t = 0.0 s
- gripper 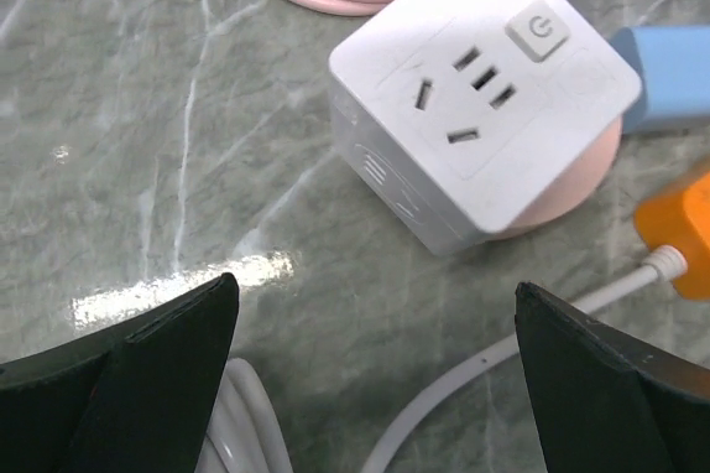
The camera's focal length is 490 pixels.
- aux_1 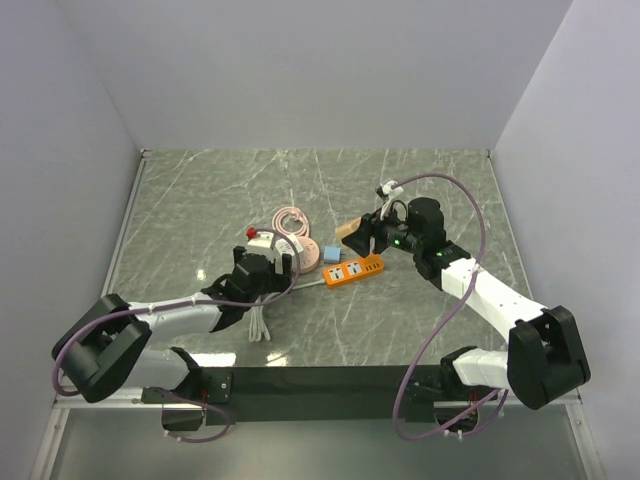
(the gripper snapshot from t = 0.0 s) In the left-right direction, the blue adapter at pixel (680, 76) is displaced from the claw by 12.2 cm right.
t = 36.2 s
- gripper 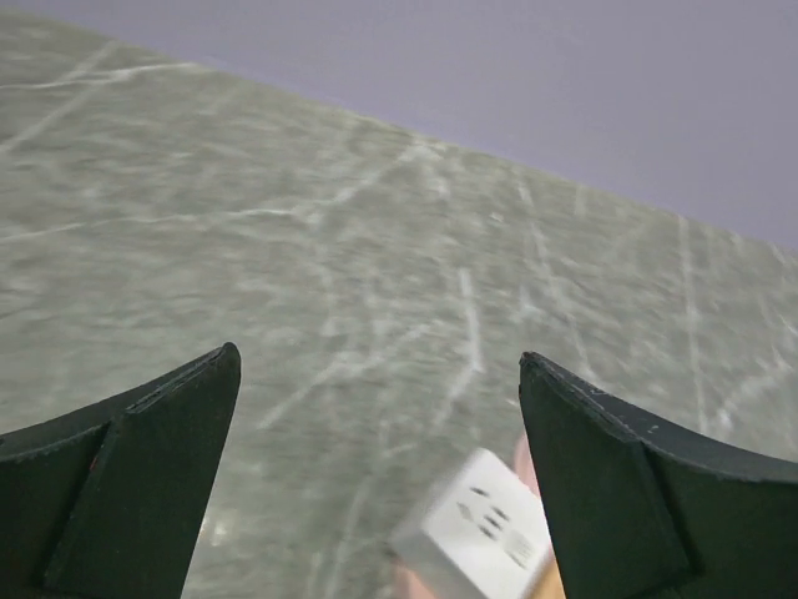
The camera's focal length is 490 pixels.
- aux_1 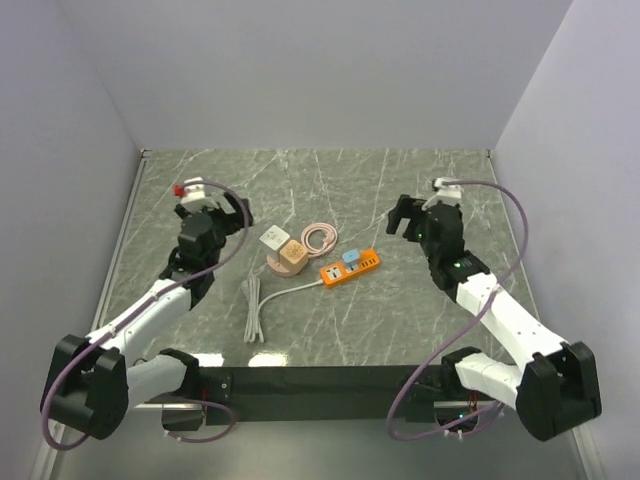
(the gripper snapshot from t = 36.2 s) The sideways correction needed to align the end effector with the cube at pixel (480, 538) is 4.8 cm right.
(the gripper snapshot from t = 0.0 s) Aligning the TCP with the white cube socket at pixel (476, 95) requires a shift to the right.
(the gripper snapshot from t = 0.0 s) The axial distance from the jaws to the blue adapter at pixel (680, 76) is 9.4 cm.
